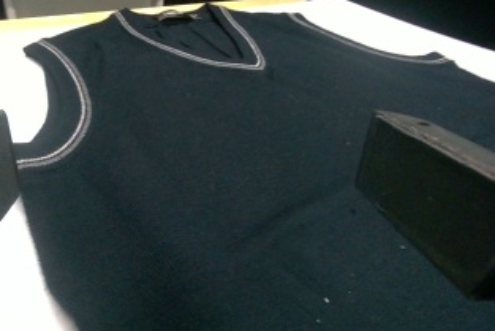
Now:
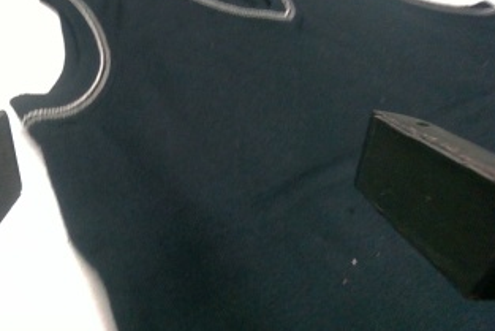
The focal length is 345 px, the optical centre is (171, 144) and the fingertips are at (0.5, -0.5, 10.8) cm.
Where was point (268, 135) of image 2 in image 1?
[241, 179]
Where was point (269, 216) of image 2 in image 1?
[243, 257]
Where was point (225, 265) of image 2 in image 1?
[200, 307]
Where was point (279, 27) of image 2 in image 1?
[251, 77]
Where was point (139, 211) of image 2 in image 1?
[116, 256]
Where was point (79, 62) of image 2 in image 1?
[61, 112]
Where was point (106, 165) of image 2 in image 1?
[85, 211]
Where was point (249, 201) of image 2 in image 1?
[223, 244]
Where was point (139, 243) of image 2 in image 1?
[115, 288]
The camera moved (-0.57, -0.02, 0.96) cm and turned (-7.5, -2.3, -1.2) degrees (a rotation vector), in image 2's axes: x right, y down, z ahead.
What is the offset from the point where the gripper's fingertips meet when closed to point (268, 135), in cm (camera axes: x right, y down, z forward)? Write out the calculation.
In image 1: (241, 179)
Lens distortion: small
Corrected for the turn = (241, 179) rotated by (7.5, 2.3, 1.2) degrees = (255, 135)
Parallax in x = 255 − 268 = -13 px
Pixels from centre = 255 − 171 = 84 px
Depth = (focal length × move right − pixels from centre × move ahead) ÷ parallax = (345 × (-0.57) − 84 × 0.96) ÷ (-13) = (-196.65 − 80.64) ÷ (-13) = -277.29 ÷ (-13) = 21.3 cm
Right of the camera = (x − centre x) × depth ÷ focal length = (268 − 171) × 21.3 ÷ 345 = 6.0 cm
Down from the camera = (y − centre y) × depth ÷ focal length = (135 − 144) × 21.3 ÷ 345 = -0.6 cm
From the fingertips = (right, down, depth) − fingertips = (6.0, -0.6, 21.3) − (0.5, -0.5, 10.8) = (5.5, -0.1, 10.5) cm
Would closing now pinch that exact spot? no
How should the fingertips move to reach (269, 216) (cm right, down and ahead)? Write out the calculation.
In image 1: (243, 257)
Lens distortion: small
Corrected for the turn = (243, 257) rotated by (7.5, 2.3, 1.2) degrees = (253, 211)
Parallax in x = 253 − 269 = -16 px
Pixels from centre = 253 − 171 = 82 px
Depth = (focal length × move right − pixels from centre × move ahead) ÷ parallax = (345 × (-0.57) − 82 × 0.96) ÷ (-16) = (-196.65 − 78.72) ÷ (-16) = -275.37 ÷ (-16) = 17.2 cm
Right of the camera = (x − centre x) × depth ÷ focal length = (269 − 171) × 17.2 ÷ 345 = 4.9 cm
Down from the camera = (y − centre y) × depth ÷ focal length = (216 − 144) × 17.2 ÷ 345 = 3.6 cm
From the fingertips = (right, down, depth) − fingertips = (4.9, 3.6, 17.2) − (0.5, -0.5, 10.8) = (4.4, 4.1, 6.4) cm
Would closing now pinch that exact spot? no
